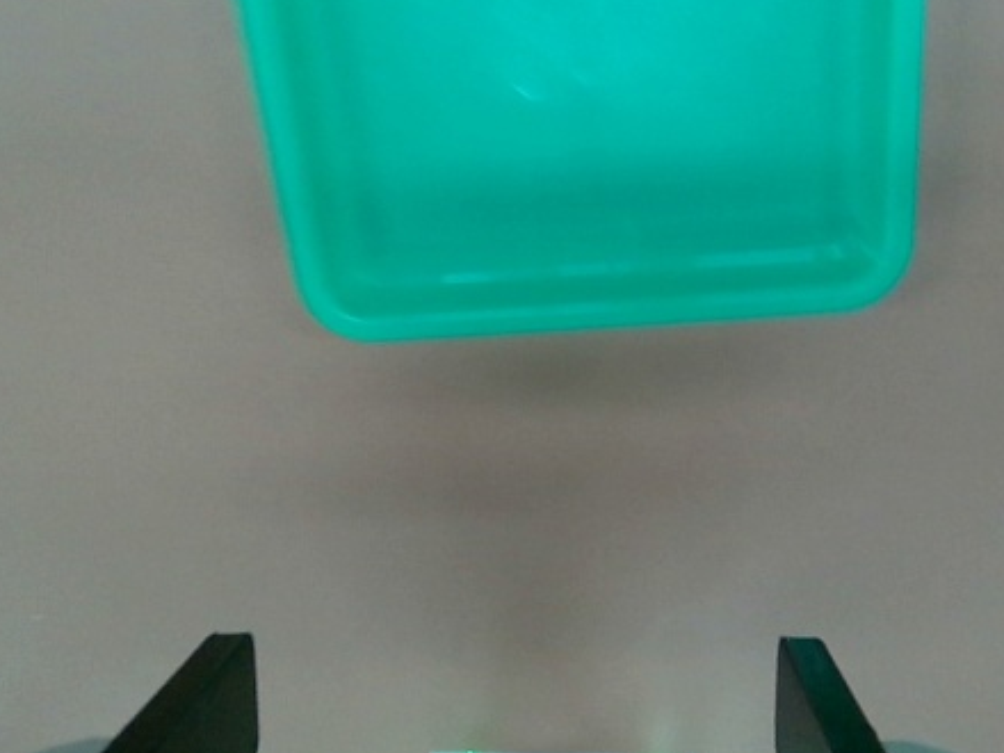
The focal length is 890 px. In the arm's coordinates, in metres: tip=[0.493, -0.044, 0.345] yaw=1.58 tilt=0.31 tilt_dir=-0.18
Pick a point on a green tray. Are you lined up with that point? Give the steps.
Green tray: at (585, 33)
Spot straight below the gripper: (592, 192)
Error right in the picture ≈ -0.002 m
Error up in the picture ≈ 0.084 m
Picture right, in the arm's axes = (cos(yaw), sin(yaw)) = (cos(1.58), sin(1.58)) = (-0.009, 1.000)
Picture up, in the arm's axes = (-sin(yaw), cos(yaw)) = (-1.000, -0.009)
Move = error right × picture right + error up × picture up = -0.002 × (-0.009, 1.000) + 0.084 × (-1.000, -0.009) = (-0.084, -0.003) m
Goal = tip + move = (0.493, -0.044) + (-0.084, -0.003) = (0.409, -0.047) m
Distance to move = √((-0.084)² + (-0.003)²) = 0.084 m
Lined up (within 0.02 m)? 0.084 ≥ 0.02, so no
